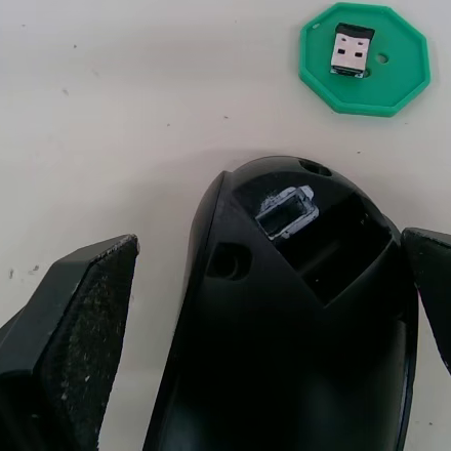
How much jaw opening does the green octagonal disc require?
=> ~4.4cm.
